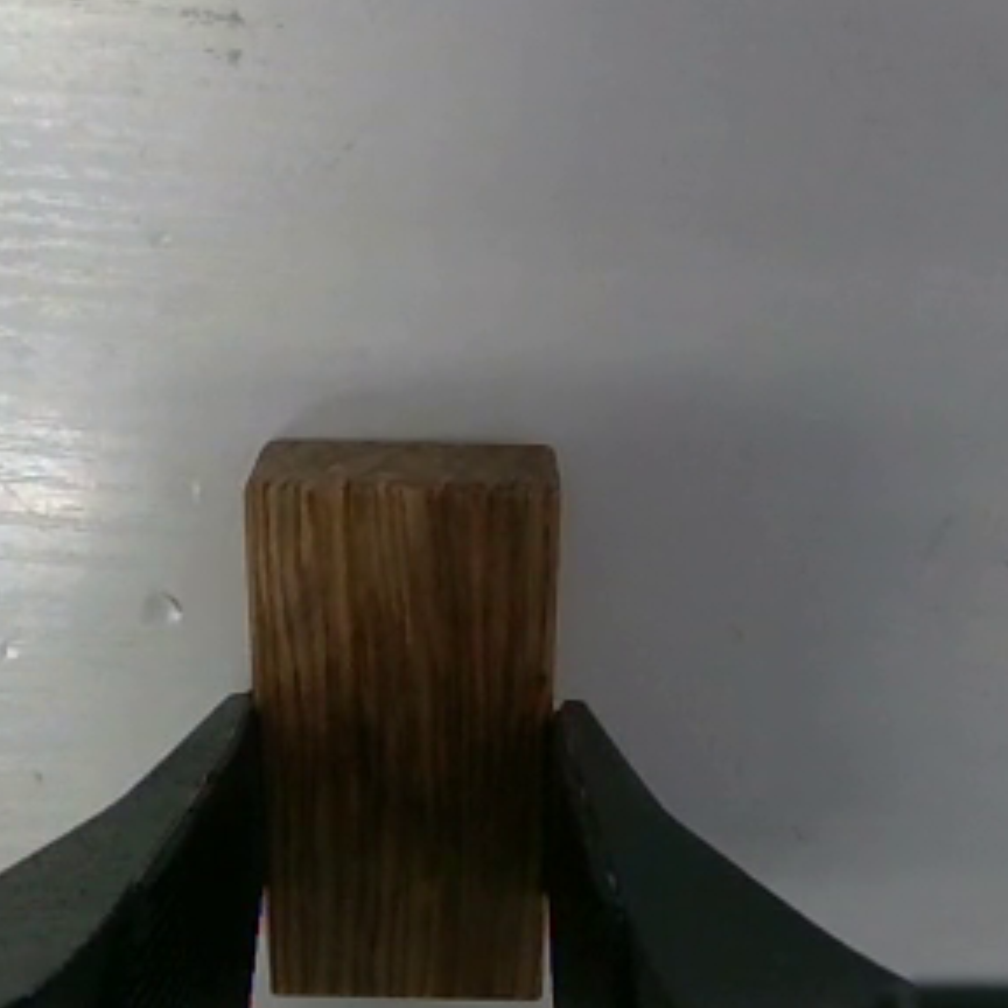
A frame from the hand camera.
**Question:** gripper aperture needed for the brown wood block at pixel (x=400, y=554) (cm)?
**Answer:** approximately 2.8cm

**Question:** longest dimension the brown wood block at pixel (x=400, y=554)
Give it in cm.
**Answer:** approximately 5.7cm

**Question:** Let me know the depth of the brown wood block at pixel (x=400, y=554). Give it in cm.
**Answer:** approximately 12.7cm

